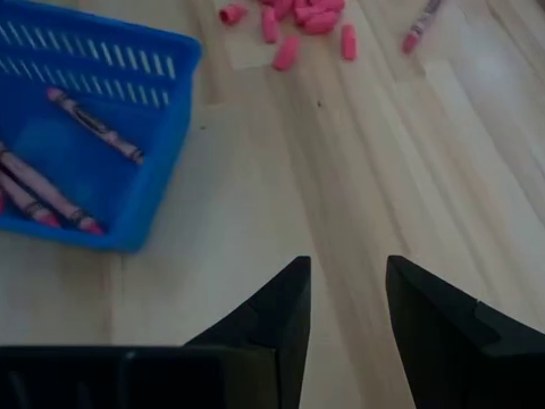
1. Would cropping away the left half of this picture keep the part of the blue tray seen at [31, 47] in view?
no
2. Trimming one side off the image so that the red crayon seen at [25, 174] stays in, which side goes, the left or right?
right
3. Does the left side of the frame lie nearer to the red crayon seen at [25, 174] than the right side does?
yes
